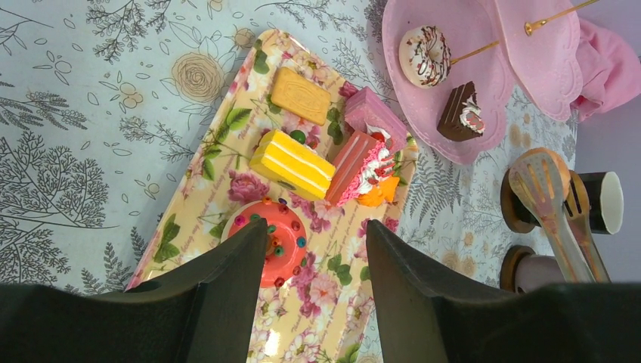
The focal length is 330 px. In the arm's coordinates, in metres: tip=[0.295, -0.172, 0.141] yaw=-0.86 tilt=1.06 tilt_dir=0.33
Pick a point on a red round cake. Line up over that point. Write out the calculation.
Red round cake: pixel (286, 247)
Going straight down, the gripper lands at: (226, 217)
Gap right in the image ≈ 0.036 m
Gap up in the image ≈ -0.022 m
Image right, in the arm's axes = (cos(yaw), sin(yaw)) = (cos(-0.86), sin(-0.86)) = (0.652, -0.758)
Image up, in the arm's axes = (-sin(yaw), cos(yaw)) = (0.758, 0.652)
Move = gap right · image right + gap up · image up = 0.036 · (0.652, -0.758) + (-0.022) · (0.758, 0.652) = (0.007, -0.042) m
Target = tip + move = (0.295, -0.172) + (0.007, -0.042) = (0.302, -0.214) m
Length of the move = √(0.007² + (-0.042)²) = 0.043 m
Lined up to begin with (within 0.02 m)? 0.043 ≥ 0.02, so no
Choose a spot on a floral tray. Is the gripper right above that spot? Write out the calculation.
Floral tray: pixel (312, 314)
Going straight down, the gripper lands at: (226, 217)
Gap right in the image ≈ 0.082 m
Gap up in the image ≈ -0.089 m
Image right, in the arm's axes = (cos(yaw), sin(yaw)) = (cos(-0.86), sin(-0.86)) = (0.652, -0.758)
Image up, in the arm's axes = (-sin(yaw), cos(yaw)) = (0.758, 0.652)
Move = gap right · image right + gap up · image up = 0.082 · (0.652, -0.758) + (-0.089) · (0.758, 0.652) = (-0.014, -0.120) m
Target = tip + move = (0.295, -0.172) + (-0.014, -0.120) = (0.281, -0.292) m
Length of the move = √((-0.014)² + (-0.120)²) = 0.121 m
Lined up (within 0.02 m)? 0.121 ≥ 0.02, so no
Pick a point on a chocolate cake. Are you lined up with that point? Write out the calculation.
Chocolate cake: pixel (461, 126)
Going straight down, the gripper lands at: (226, 217)
Gap right in the image ≈ 0.270 m
Gap up in the image ≈ 0.107 m
Image right, in the arm's axes = (cos(yaw), sin(yaw)) = (cos(-0.86), sin(-0.86)) = (0.652, -0.758)
Image up, in the arm's axes = (-sin(yaw), cos(yaw)) = (0.758, 0.652)
Move = gap right · image right + gap up · image up = 0.270 · (0.652, -0.758) + 0.107 · (0.758, 0.652) = (0.257, -0.135) m
Target = tip + move = (0.295, -0.172) + (0.257, -0.135) = (0.552, -0.307) m
Length of the move = √(0.257² + (-0.135)²) = 0.290 m
Lined up (within 0.02 m)? 0.290 ≥ 0.02, so no
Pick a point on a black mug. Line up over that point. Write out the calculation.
Black mug: pixel (602, 183)
Going straight down, the gripper lands at: (226, 217)
Gap right in the image ≈ 0.434 m
Gap up in the image ≈ 0.041 m
Image right, in the arm's axes = (cos(yaw), sin(yaw)) = (cos(-0.86), sin(-0.86)) = (0.652, -0.758)
Image up, in the arm's axes = (-sin(yaw), cos(yaw)) = (0.758, 0.652)
Move = gap right · image right + gap up · image up = 0.434 · (0.652, -0.758) + 0.041 · (0.758, 0.652) = (0.314, -0.302) m
Target = tip + move = (0.295, -0.172) + (0.314, -0.302) = (0.609, -0.474) m
Length of the move = √(0.314² + (-0.302)²) = 0.436 m
Lined up to begin with (within 0.02 m)? 0.436 ≥ 0.02, so no
